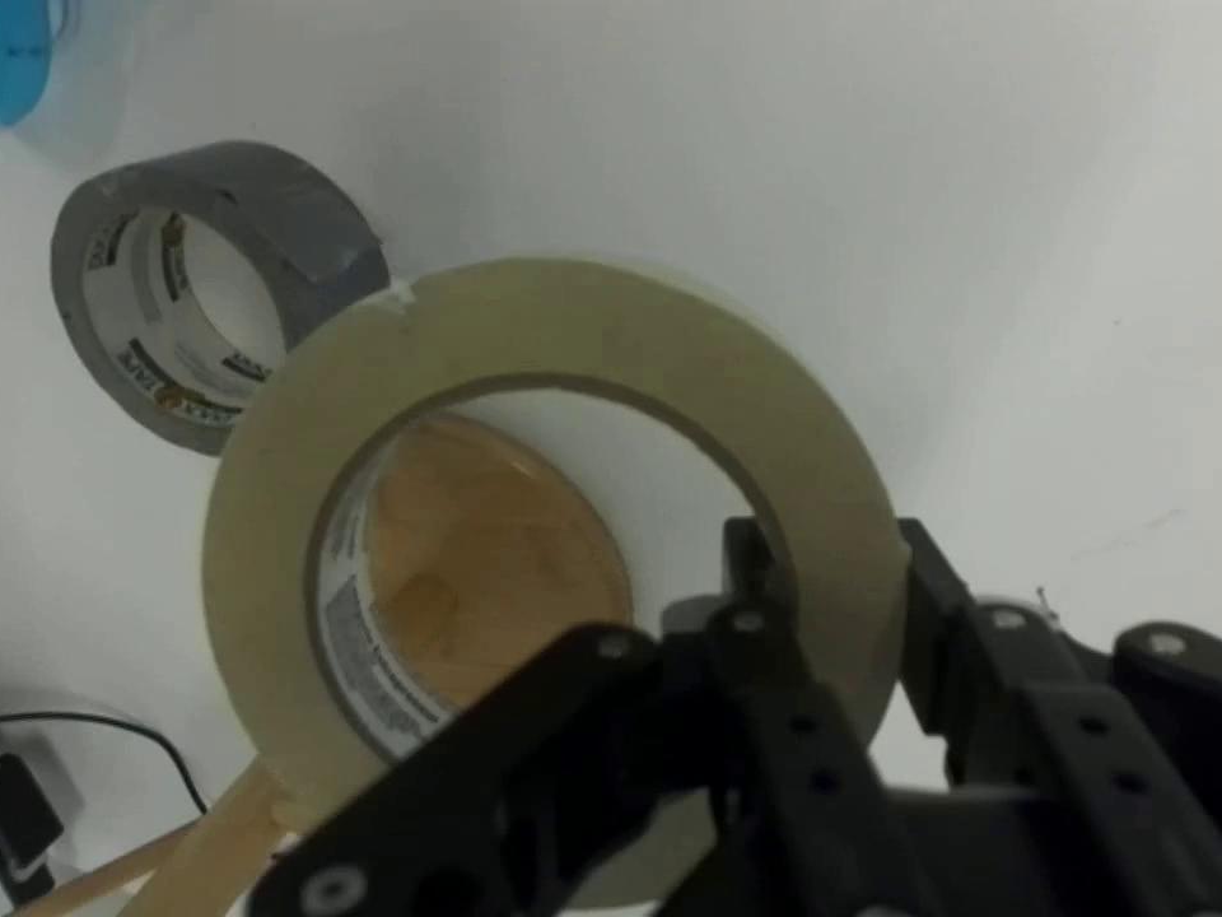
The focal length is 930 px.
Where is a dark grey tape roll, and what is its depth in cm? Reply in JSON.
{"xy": [238, 186], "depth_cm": 28.5}
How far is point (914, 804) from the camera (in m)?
0.10
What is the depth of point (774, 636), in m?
0.12
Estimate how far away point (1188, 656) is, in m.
0.12
